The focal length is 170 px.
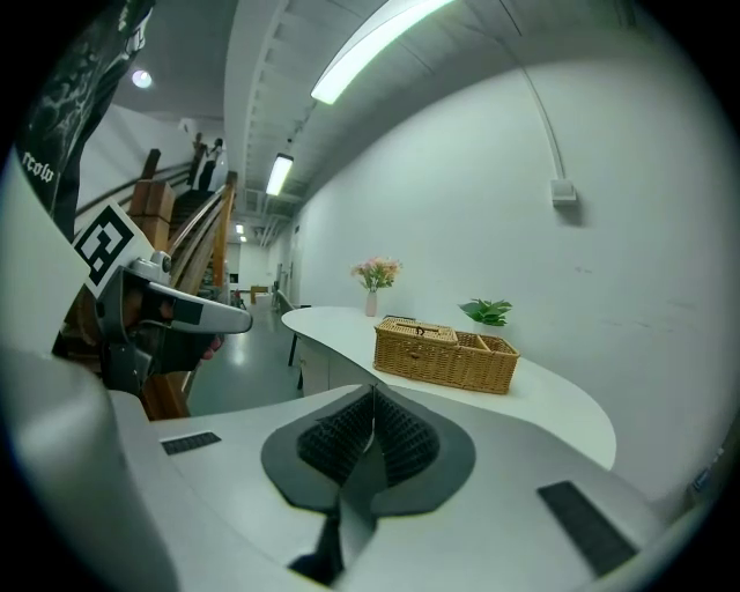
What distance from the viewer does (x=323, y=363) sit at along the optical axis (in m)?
0.670

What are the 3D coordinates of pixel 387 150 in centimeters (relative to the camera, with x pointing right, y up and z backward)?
(11.3, 118.5, -116.7)

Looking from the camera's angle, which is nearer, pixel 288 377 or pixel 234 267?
pixel 288 377

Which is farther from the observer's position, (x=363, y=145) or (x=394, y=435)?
(x=363, y=145)

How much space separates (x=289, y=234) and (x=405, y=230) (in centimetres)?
371.6

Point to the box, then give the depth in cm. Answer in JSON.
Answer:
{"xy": [445, 355], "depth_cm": 33.7}

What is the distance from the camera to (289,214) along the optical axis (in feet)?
12.856

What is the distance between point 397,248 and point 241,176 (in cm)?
321.6

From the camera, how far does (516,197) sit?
538 mm

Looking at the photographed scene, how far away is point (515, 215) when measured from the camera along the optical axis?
55.3 centimetres

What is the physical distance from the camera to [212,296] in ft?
5.286

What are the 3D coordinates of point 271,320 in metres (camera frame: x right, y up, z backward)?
(-2.018, -0.454, -3.141)

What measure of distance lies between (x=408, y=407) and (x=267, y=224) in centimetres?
507.0

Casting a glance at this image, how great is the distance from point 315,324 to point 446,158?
3.586 feet

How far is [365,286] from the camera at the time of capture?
3.130ft

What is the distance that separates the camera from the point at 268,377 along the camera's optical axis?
1416 millimetres

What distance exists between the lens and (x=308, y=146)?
1.936 metres

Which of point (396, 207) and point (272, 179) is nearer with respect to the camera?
point (396, 207)
